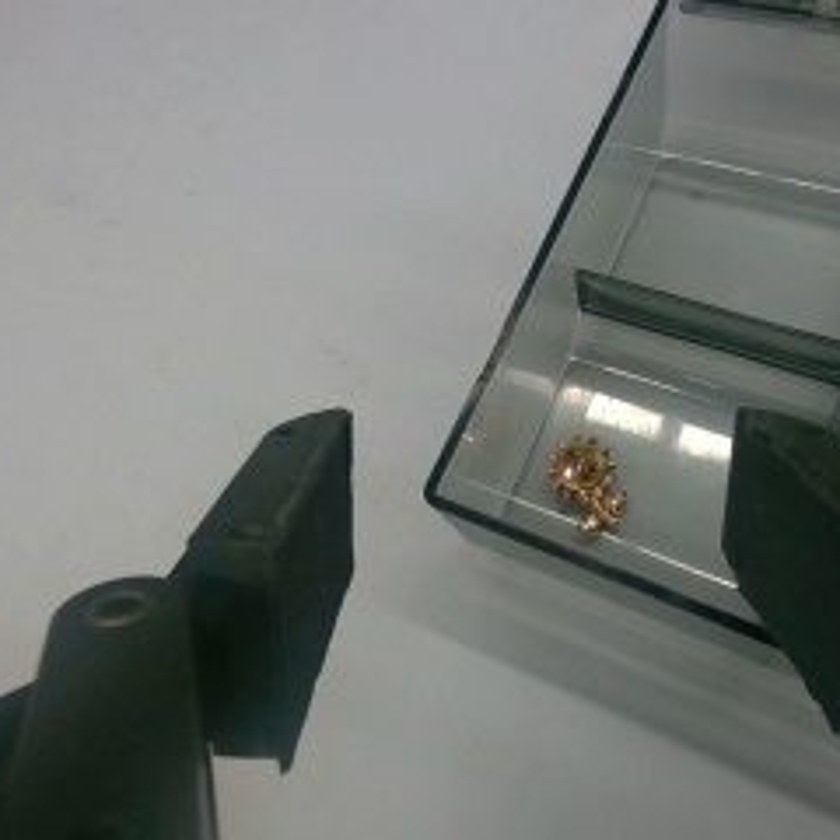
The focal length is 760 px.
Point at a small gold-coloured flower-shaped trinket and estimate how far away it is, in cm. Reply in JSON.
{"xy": [586, 484], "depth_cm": 16.4}
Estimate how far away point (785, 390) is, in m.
0.164
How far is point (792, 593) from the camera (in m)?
0.083
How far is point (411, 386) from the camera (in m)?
0.189
